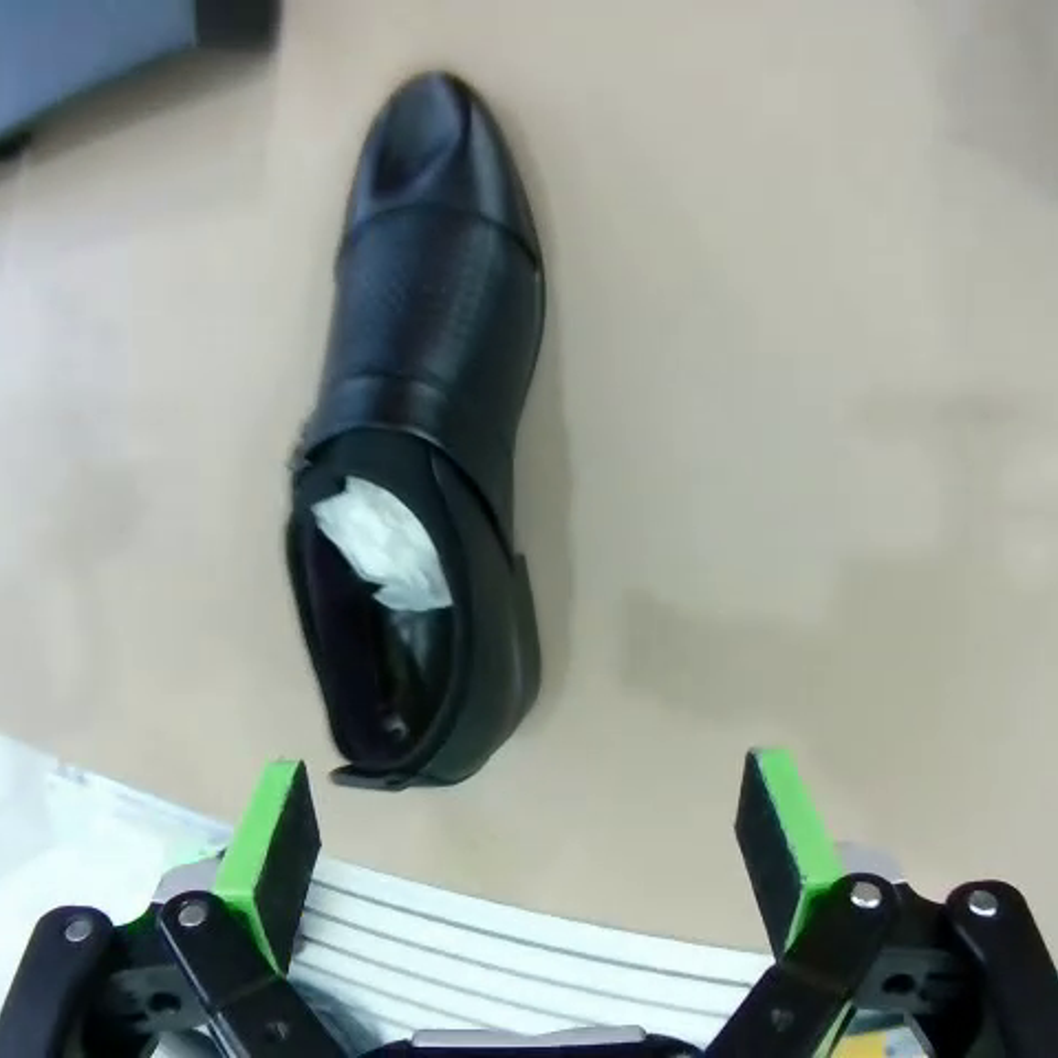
I'm curious how wide the glossy black shoe at pixel [439, 276] is. Give it in centimeters. No need to be exact. -> 7 cm
